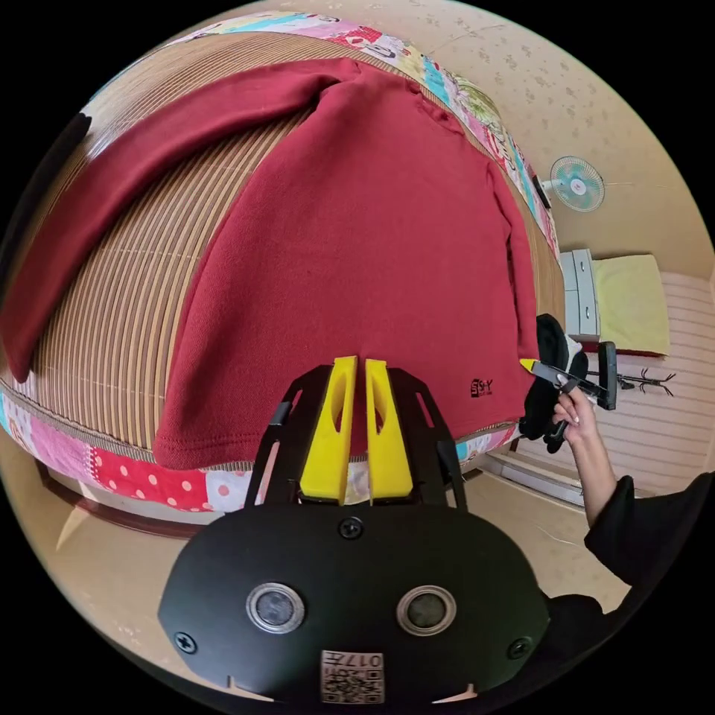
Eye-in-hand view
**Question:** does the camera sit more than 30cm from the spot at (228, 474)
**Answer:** no

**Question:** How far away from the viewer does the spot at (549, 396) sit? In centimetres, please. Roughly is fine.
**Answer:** Estimated at 45cm.

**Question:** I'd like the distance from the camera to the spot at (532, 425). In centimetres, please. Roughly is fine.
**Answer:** 47cm or so.

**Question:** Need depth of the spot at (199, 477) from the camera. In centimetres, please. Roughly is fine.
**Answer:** The depth is 12cm.

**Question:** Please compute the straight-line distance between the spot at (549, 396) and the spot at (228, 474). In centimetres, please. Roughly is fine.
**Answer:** ~72cm

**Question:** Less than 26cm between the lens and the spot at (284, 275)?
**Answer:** yes

